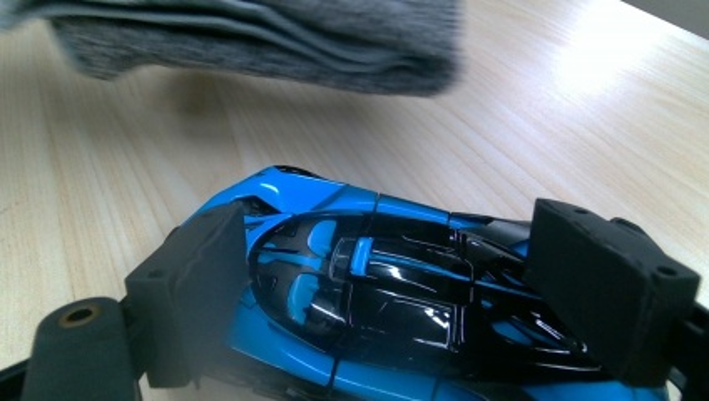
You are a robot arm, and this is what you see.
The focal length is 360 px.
With the surface at (64, 366) set to zero depth, the surface at (423, 264) sits at 5.0 cm.
In camera coordinates, the surface at (629, 45) has a depth of 24.9 cm.
The surface at (243, 256) is at a depth of 8.9 cm.
